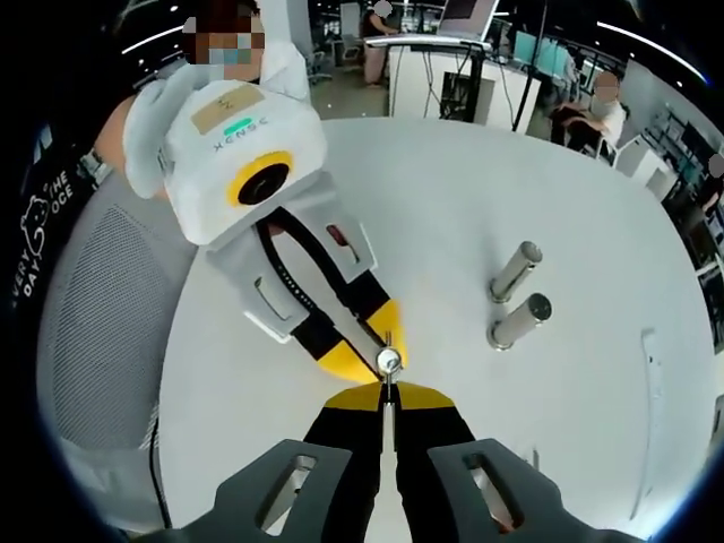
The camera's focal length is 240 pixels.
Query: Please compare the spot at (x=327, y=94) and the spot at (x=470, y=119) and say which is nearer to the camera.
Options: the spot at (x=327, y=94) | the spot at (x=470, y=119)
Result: the spot at (x=470, y=119)
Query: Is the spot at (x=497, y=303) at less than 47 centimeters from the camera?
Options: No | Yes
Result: Yes
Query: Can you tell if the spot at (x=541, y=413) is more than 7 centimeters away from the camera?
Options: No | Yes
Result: Yes
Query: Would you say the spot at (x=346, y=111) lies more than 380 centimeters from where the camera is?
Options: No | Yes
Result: No
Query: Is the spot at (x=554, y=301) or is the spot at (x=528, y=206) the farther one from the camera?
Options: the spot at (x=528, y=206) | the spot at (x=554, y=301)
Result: the spot at (x=528, y=206)
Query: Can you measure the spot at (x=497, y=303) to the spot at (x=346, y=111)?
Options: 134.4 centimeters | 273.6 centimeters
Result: 273.6 centimeters
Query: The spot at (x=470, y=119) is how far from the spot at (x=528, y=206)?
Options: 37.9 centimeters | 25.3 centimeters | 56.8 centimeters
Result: 56.8 centimeters
